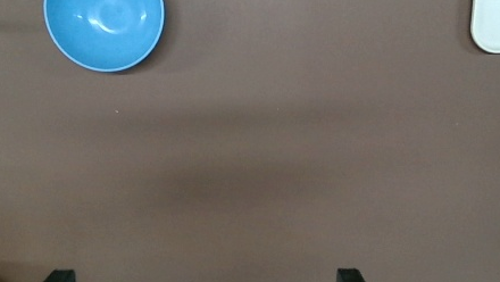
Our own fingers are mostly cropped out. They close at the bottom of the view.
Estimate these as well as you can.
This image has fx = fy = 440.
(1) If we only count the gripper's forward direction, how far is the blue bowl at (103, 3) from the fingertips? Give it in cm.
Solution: 37.2cm.
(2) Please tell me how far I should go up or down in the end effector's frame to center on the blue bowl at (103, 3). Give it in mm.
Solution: It's 158mm up.
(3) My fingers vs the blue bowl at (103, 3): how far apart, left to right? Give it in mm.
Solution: 146mm to the left, approximately.
